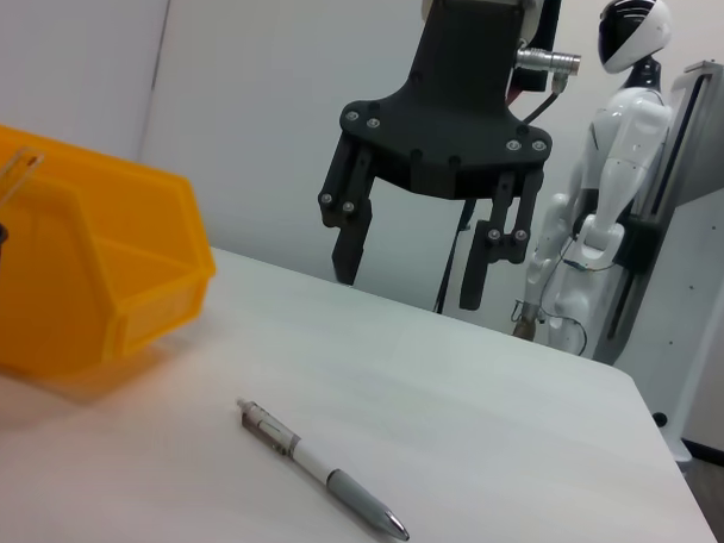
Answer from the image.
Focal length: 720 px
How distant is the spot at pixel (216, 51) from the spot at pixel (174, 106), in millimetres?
84 millimetres
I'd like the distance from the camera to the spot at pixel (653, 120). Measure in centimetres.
178.7 centimetres
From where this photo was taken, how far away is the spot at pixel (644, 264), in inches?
76.0 inches
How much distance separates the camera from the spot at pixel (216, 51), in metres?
0.867 metres
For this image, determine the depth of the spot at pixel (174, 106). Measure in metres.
0.887 metres
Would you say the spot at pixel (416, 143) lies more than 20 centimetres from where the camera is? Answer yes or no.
yes
